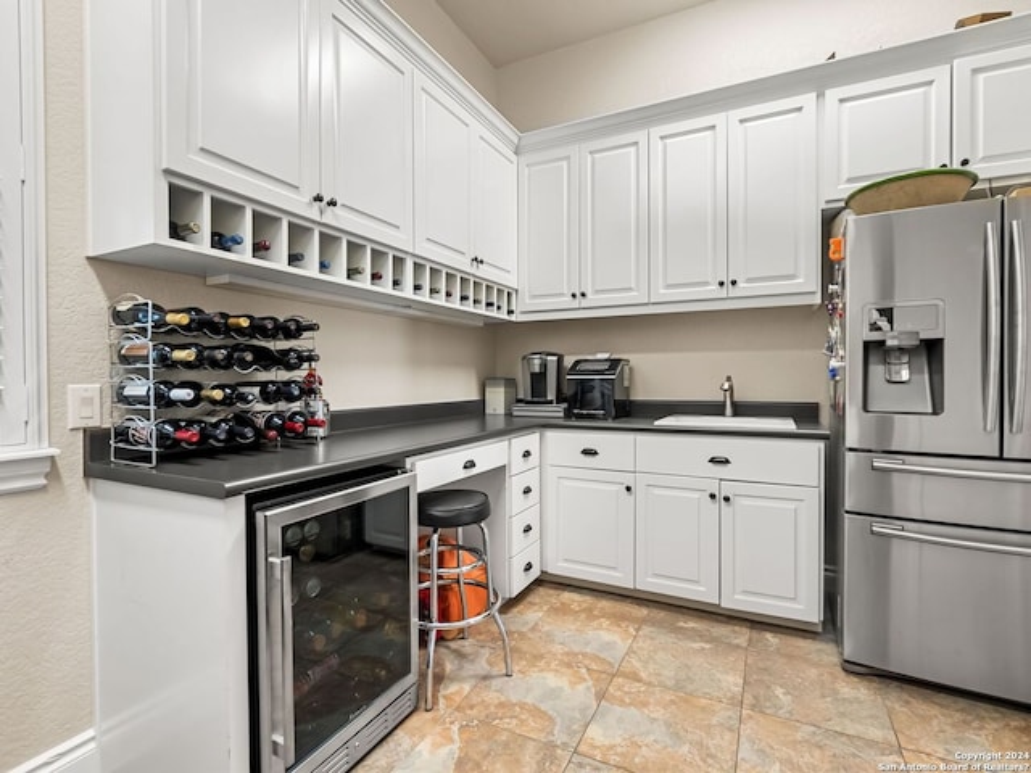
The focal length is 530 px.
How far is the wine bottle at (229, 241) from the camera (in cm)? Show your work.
Endpoints: (211, 240), (242, 243)
Real size ≈ 9.5 cm
Size in the image = √((242 - 211)² + (243 - 240)²) = 31 px
Distance = focal length · real size / size in the image = 530 · 9.5 / 31 = 162.4 cm
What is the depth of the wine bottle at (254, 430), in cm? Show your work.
Endpoints: (230, 432), (278, 432)
Real size ≈ 15.5 cm
Size in the image = 278 - 230 = 48 px
Distance = focal length · real size / size in the image = 530 · 15.5 / 48 = 171.1 cm
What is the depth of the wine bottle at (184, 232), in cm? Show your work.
Endpoints: (168, 229), (199, 232)
Real size ≈ 8.8 cm
Size in the image = √((199 - 168)² + (232 - 229)²) = 31 px
Distance = focal length · real size / size in the image = 530 · 8.8 / 31 = 150.5 cm
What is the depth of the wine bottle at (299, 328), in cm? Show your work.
Endpoints: (278, 328), (319, 327)
Real size ≈ 14.1 cm
Size in the image = √((319 - 278)² + (328 - 327)²) = 41 px
Distance = focal length · real size / size in the image = 530 · 14.1 / 41 = 182.3 cm
